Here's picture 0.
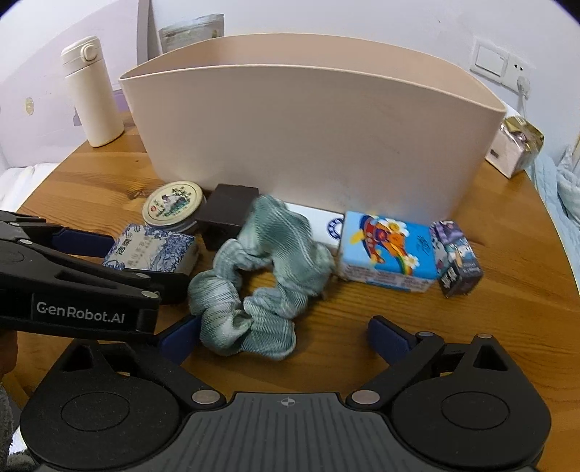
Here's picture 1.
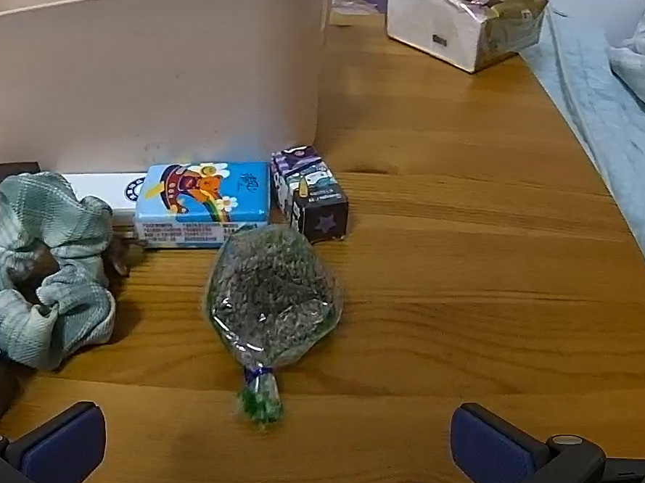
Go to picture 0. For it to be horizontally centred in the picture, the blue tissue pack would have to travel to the left.
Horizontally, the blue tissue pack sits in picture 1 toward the left.
